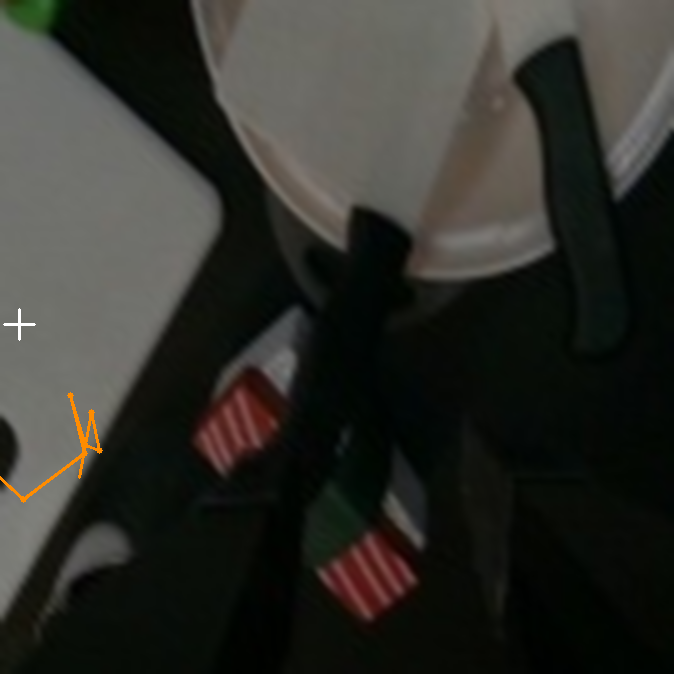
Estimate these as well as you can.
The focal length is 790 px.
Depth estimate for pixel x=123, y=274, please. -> 10in
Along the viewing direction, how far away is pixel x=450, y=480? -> 11in
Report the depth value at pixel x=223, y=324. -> 10in
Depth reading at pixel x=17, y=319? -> 10in
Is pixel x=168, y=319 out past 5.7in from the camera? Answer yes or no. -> Yes
